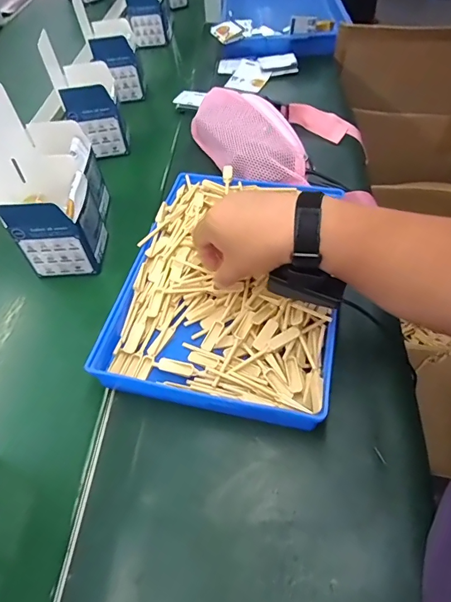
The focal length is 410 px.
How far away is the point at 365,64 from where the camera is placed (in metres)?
0.851

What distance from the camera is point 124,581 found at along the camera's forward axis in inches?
13.51

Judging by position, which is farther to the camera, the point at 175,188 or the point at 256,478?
the point at 175,188

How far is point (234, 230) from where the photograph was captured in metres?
0.370

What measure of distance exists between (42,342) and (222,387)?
24.9 cm

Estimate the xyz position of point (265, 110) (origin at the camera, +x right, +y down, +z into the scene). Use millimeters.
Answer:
(60, -292, 612)

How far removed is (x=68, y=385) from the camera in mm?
518

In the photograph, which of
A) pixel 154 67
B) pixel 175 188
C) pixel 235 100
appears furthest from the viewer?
pixel 154 67

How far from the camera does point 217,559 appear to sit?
0.347 meters

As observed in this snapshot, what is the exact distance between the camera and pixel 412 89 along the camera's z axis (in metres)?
0.896

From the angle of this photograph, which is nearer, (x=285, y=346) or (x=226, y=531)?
(x=226, y=531)

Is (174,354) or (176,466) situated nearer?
(176,466)

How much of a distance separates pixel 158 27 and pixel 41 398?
34.19 inches

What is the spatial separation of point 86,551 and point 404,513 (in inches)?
10.42

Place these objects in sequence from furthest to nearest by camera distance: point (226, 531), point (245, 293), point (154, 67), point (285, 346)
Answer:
point (154, 67), point (245, 293), point (285, 346), point (226, 531)

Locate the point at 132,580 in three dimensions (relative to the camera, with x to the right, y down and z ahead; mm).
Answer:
(-75, 224, 343)

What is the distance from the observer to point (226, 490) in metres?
0.374

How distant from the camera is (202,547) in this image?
352 millimetres

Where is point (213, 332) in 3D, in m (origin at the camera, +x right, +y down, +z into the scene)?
(-0.013, 0.034, 0.449)

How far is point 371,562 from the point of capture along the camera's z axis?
0.334 meters

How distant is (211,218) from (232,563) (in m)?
0.291

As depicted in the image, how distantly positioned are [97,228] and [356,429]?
1.271 feet

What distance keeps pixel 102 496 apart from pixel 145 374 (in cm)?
11.3
